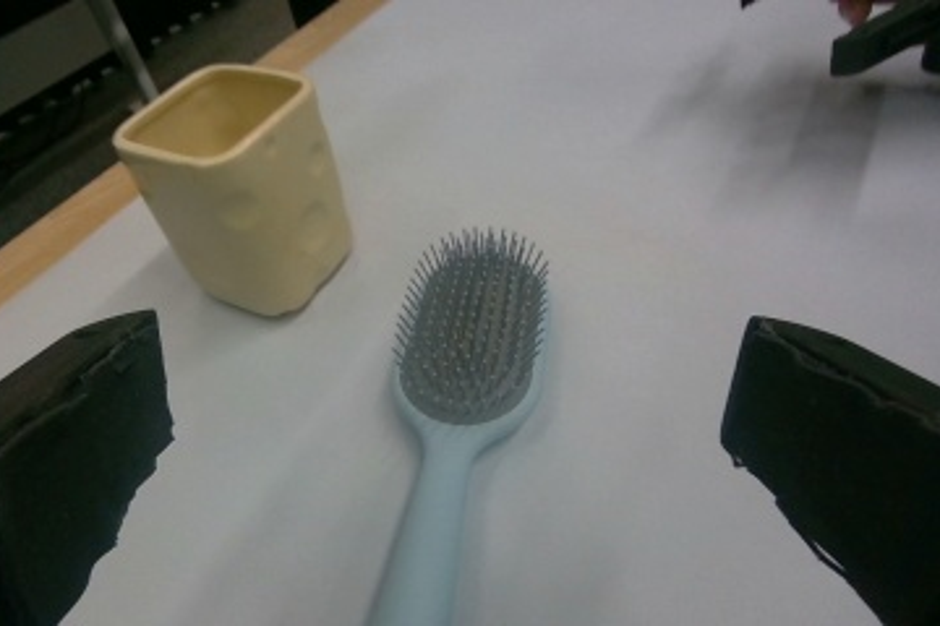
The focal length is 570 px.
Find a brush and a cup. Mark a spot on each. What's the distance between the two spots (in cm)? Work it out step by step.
Brush: at (466, 371), depth ~ 25.4 cm
Cup: at (262, 144), depth ~ 25.9 cm
Difference across the image ~ 13.9 cm
Depth difference = 25.9 - 25.4 = 0.5 cm
Distance = sqrt(difference across the image**2 + depth difference**2) = sqrt(13.9**2 + 0.5**2) = 13.9 cm
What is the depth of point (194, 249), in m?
0.306
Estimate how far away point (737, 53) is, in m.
0.444
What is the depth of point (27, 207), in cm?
166.7
